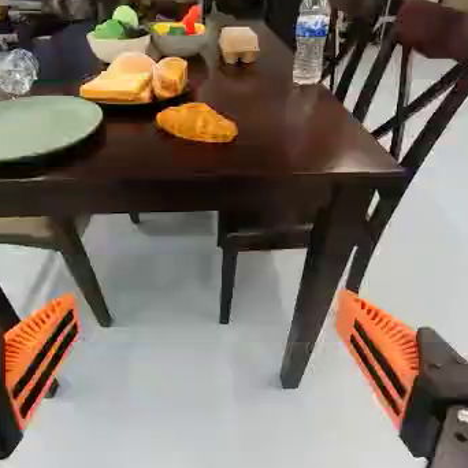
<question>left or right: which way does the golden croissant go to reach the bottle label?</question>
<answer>Right</answer>
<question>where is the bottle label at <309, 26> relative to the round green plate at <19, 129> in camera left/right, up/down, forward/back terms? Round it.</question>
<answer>21in right, 9in up and 4in forward</answer>
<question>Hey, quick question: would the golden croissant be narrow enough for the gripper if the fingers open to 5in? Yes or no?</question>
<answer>Yes</answer>
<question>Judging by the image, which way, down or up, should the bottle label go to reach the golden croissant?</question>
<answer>Down</answer>
